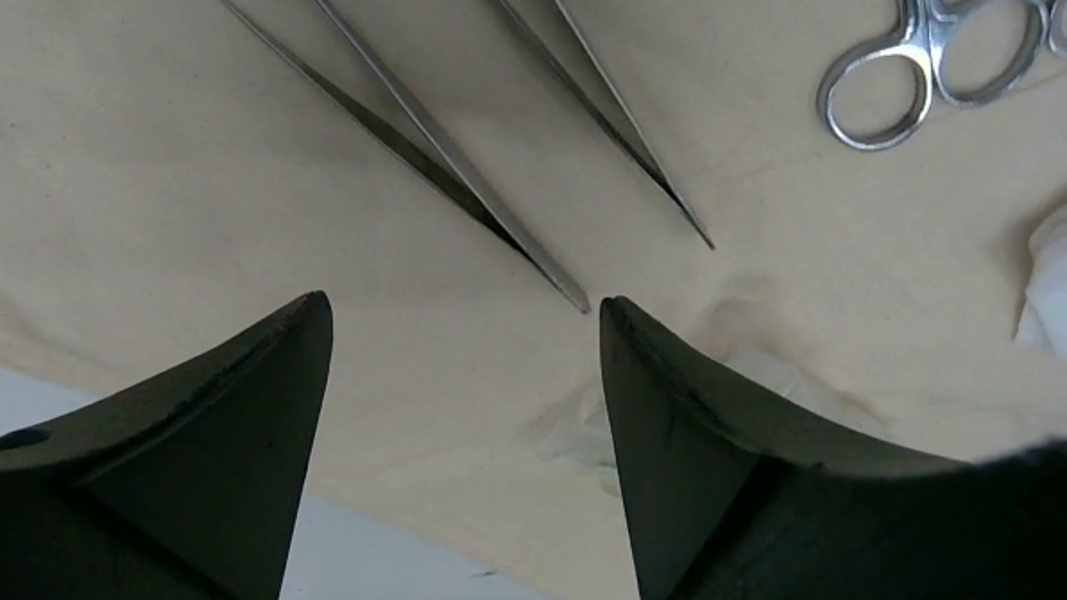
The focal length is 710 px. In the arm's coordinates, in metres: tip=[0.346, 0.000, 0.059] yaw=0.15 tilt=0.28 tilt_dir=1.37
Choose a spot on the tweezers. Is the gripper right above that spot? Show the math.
Tweezers: pixel (455, 178)
Where the gripper would land: (457, 195)
Error right in the picture ≈ 0.000 m
Error up in the picture ≈ 0.005 m
Picture right, in the arm's axes = (cos(yaw), sin(yaw)) = (cos(0.15), sin(0.15)) = (0.989, 0.149)
Picture up, in the arm's axes = (-sin(yaw), cos(yaw)) = (-0.149, 0.989)
Move = error right × picture right + error up × picture up = 0.000 × (0.989, 0.149) + 0.005 × (-0.149, 0.989) = (-0.001, 0.005) m
Goal = tip + move = (0.346, 0.000) + (-0.001, 0.005) = (0.345, 0.005) m
Distance to move = √((-0.001)² + 0.005²) = 0.005 m
Lined up (within 0.02 m)? 0.005 < 0.02, so yes
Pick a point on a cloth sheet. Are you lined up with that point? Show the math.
Cloth sheet: pixel (138, 183)
Where the gripper would land: (457, 195)
Error right in the picture ≈ -0.079 m
Error up in the picture ≈ 0.009 m
Picture right, in the arm's axes = (cos(yaw), sin(yaw)) = (cos(0.15), sin(0.15)) = (0.989, 0.149)
Picture up, in the arm's axes = (-sin(yaw), cos(yaw)) = (-0.149, 0.989)
Move = error right × picture right + error up × picture up = -0.079 × (0.989, 0.149) + 0.009 × (-0.149, 0.989) = (-0.079, -0.003) m
Goal = tip + move = (0.346, 0.000) + (-0.079, -0.003) = (0.267, -0.003) m
Distance to move = √((-0.079)² + (-0.003)²) = 0.079 m
Lined up (within 0.02 m)? 0.079 ≥ 0.02, so no
